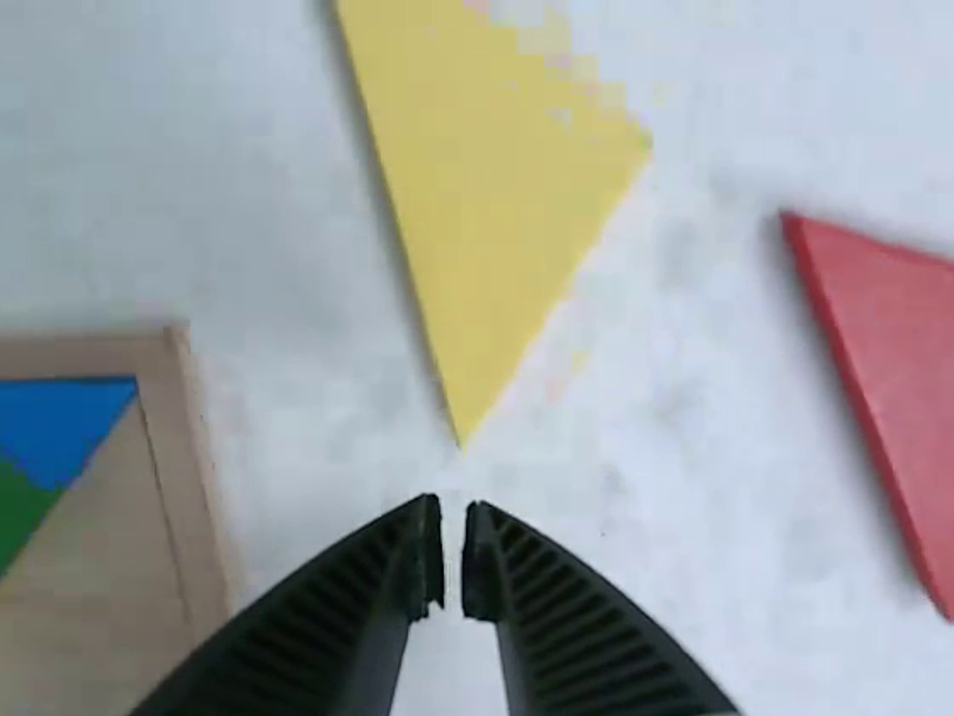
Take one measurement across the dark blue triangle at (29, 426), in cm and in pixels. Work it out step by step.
Real size ≈ 2.4 cm
Opposite edges: (28, 380), (31, 481)
Apparent size = √((31 - 28)² + (481 - 380)²) = 101 px
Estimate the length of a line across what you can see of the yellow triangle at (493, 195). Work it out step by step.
Real size ≈ 4.9 cm
Opposite edges: (399, 221), (647, 153)
Apparent size = √((647 - 399)² + (221 - 153)²) = 257 px
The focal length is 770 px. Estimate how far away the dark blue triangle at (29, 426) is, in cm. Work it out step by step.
Depth = focal length · real size / apparent size = 770 · 2.4 / 101 = 18.3 cm
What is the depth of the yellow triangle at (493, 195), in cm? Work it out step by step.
Depth = focal length · real size / apparent size = 770 · 4.9 / 257 = 14.7 cm
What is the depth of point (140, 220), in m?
0.161
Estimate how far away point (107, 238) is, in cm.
16.4
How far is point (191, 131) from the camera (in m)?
0.152
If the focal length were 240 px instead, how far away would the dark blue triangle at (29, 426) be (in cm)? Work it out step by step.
Depth = focal length · real size / apparent size = 240 · 2.4 / 101 = 5.7 cm
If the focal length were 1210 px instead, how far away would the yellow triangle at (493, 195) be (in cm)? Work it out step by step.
Depth = focal length · real size / apparent size = 1210 · 4.9 / 257 = 23.1 cm
